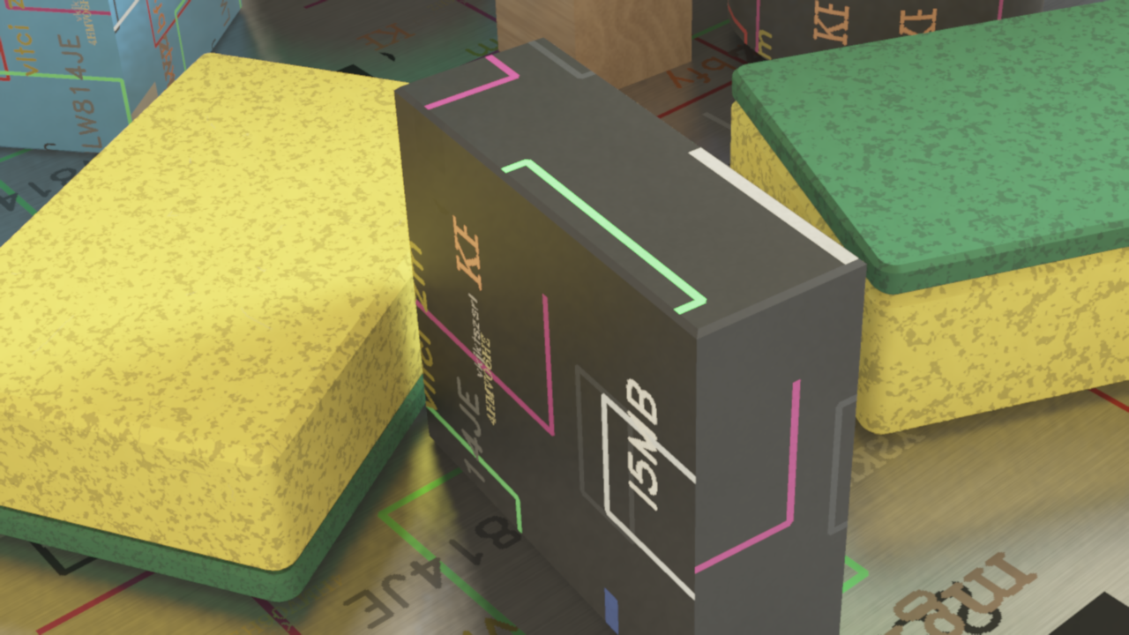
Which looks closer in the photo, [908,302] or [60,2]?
[908,302]

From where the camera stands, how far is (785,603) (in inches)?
10.85

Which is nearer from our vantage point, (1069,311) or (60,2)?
(1069,311)

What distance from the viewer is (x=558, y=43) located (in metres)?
0.420

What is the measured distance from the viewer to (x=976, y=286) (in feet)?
1.021

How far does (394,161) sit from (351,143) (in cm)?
1.1

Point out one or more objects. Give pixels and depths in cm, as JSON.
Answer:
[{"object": "box", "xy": [631, 348], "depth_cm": 25.1}]

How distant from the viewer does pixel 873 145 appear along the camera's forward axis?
33.4cm

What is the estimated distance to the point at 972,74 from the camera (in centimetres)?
35.3

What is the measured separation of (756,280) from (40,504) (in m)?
0.131

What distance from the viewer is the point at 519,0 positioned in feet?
1.401

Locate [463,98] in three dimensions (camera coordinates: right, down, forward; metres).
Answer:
(-0.015, -0.033, 0.284)

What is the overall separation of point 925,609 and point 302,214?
0.420 ft

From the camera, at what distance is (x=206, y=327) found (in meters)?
0.307

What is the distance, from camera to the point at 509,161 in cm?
26.9

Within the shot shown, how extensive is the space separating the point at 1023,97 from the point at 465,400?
0.121m

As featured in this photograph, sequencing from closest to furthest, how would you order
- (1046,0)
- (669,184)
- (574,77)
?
(669,184)
(574,77)
(1046,0)

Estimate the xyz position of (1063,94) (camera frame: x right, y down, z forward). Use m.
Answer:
(0.092, -0.041, 0.346)
